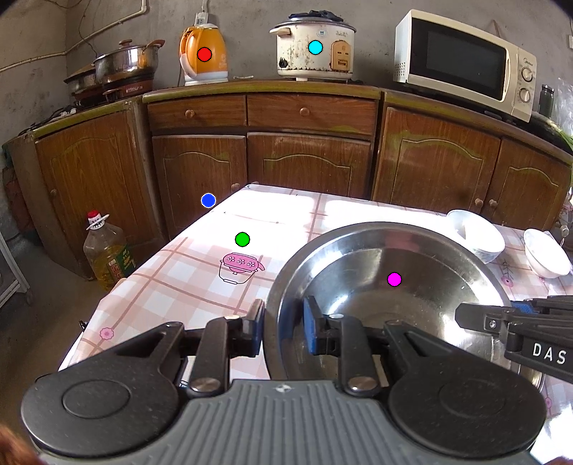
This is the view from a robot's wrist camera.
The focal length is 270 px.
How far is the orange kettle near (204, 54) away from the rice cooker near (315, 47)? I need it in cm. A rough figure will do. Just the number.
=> 38
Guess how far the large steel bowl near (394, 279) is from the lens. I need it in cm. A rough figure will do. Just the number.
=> 19
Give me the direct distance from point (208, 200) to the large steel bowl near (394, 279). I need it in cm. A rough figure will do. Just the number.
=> 81
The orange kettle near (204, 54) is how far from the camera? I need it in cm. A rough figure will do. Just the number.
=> 72
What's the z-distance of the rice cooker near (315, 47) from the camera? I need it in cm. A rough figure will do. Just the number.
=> 66
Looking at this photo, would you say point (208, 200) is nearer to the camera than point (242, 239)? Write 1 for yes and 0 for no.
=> 0
